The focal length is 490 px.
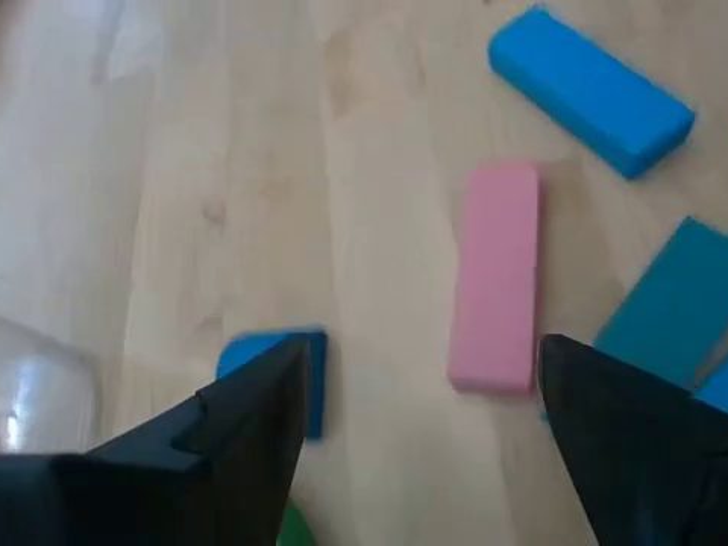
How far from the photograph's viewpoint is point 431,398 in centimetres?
15.5

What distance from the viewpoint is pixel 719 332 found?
12.4 cm

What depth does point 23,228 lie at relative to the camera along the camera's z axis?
0.255 m

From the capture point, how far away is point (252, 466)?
2.79 inches

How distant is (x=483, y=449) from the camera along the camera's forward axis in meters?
0.145

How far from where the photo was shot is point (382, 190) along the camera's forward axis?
19.2 cm

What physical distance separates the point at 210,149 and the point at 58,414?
0.426 ft

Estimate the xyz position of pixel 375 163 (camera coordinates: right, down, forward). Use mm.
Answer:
(5, -44, 198)

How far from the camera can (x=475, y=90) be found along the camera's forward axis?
0.642 feet

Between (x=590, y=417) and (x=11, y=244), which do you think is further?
(x=11, y=244)

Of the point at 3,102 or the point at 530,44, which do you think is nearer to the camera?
the point at 530,44

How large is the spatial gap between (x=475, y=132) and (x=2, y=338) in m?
0.229

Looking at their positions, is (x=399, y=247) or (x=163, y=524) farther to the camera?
(x=399, y=247)

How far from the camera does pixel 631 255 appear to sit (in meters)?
0.151

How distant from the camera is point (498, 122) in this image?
0.186 m

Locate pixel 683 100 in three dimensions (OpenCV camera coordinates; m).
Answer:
(0.111, -0.060, 0.165)

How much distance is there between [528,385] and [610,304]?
0.039 meters

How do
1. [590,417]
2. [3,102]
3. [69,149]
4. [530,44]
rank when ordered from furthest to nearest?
[3,102] > [69,149] > [530,44] > [590,417]

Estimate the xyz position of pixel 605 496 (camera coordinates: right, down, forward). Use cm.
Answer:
(4.1, 3.8, 8.1)

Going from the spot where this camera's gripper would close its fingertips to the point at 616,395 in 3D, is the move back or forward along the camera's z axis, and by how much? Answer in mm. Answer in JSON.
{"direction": "back", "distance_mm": 32}

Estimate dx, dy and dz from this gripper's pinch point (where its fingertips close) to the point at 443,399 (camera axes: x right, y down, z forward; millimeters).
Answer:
(11, 20, 45)

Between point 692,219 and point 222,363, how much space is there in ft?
0.491

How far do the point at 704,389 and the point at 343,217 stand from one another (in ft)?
0.426

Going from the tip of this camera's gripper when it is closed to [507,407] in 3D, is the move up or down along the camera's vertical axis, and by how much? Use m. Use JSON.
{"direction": "down", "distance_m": 0.021}

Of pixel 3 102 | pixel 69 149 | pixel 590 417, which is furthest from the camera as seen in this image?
pixel 3 102

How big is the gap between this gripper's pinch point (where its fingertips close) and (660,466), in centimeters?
5.1

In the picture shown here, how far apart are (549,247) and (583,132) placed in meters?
0.042
